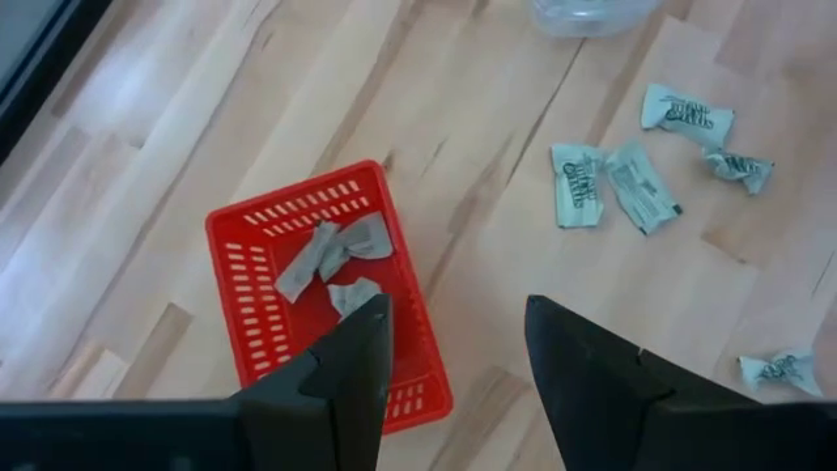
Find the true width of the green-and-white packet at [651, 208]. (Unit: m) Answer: 0.033
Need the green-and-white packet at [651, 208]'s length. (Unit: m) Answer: 0.058
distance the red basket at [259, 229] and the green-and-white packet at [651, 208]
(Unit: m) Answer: 0.266
